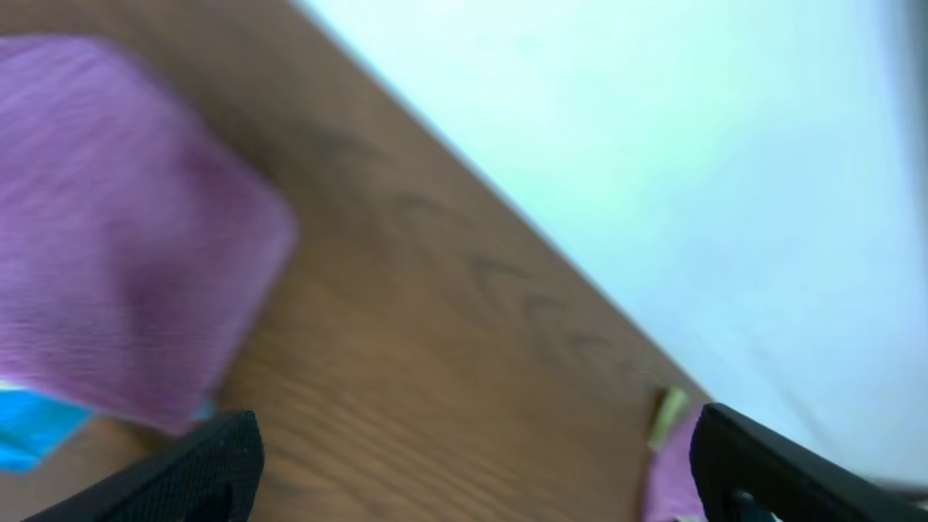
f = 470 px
Operator: Test item: indicate whether the fuzzy purple fabric located at <150, 231> is located left or right of the gripper.
Robot: left
Operator: How far apart are the jaw tips and the cloth located at <39, 419>, in millimeters?
Robot: 232
Operator: how far ahead along the gripper direction is the fuzzy purple fabric located at <150, 231>
[millimeters]
Robot: 123
